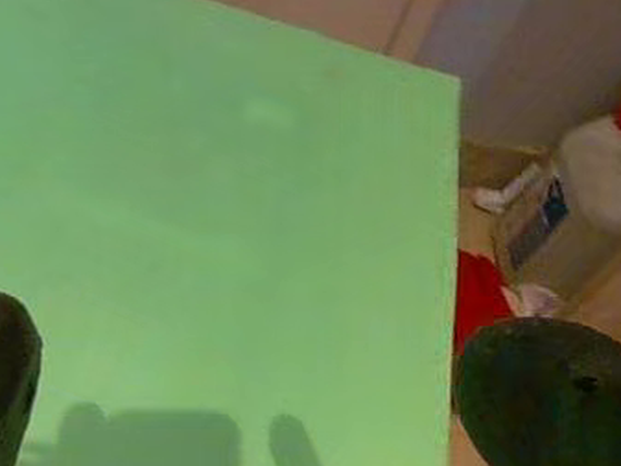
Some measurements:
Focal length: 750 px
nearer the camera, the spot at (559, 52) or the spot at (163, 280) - The spot at (163, 280).
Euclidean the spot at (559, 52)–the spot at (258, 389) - 84.3 centimeters.
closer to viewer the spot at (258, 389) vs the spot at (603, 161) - The spot at (258, 389).
